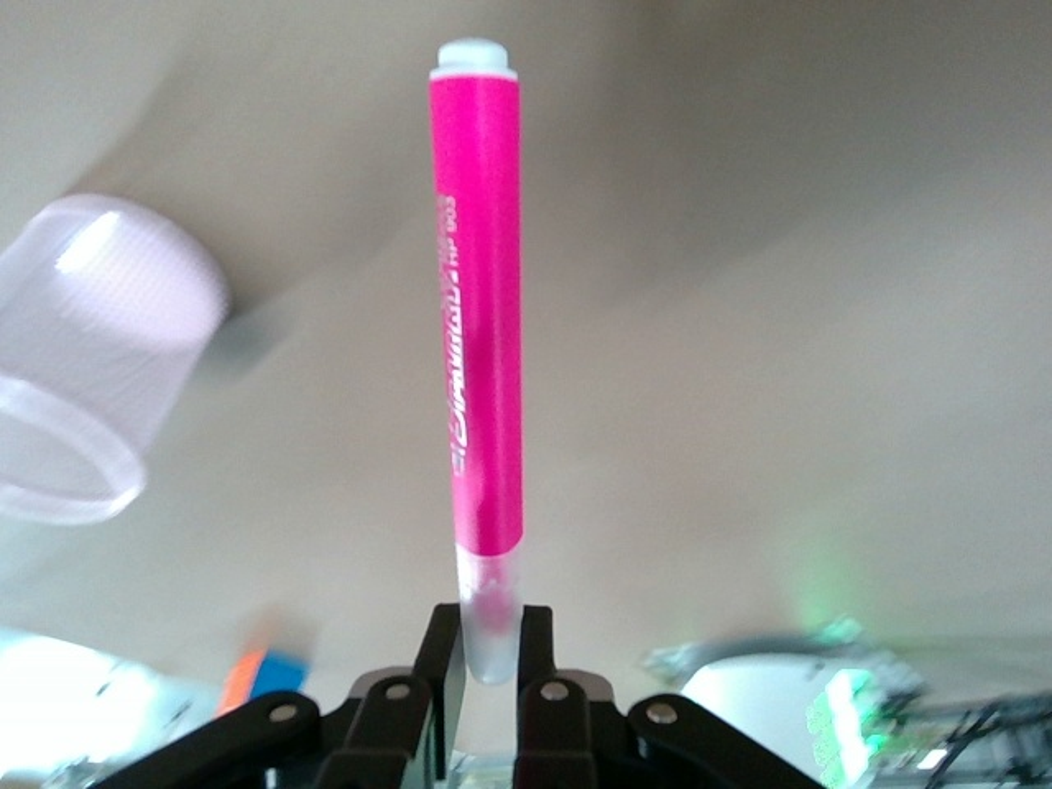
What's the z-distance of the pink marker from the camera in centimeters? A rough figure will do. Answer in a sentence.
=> The pink marker sits about 11cm away.
